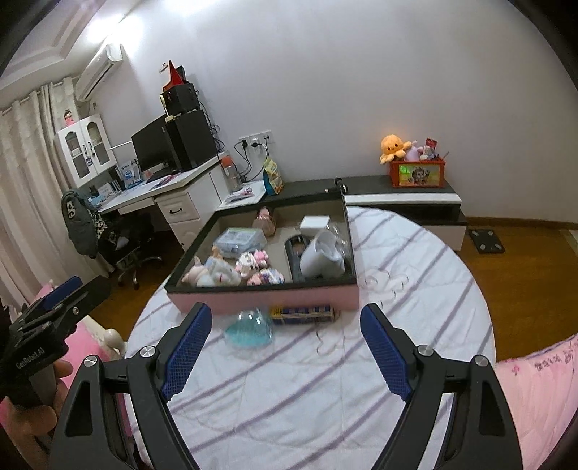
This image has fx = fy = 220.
Seen from the camera, which is farther off, the spot at (402, 246) or the small printed pack at (303, 314)? The spot at (402, 246)
Seen from the camera, which is farther off, the white mug at (323, 255) or the spot at (266, 142)? The spot at (266, 142)
Seen from the camera, which is farther off, the spot at (410, 157) or the spot at (466, 327)? The spot at (410, 157)
Seen from the camera, which is farther off, the spot at (110, 151) or the spot at (129, 362)? The spot at (110, 151)
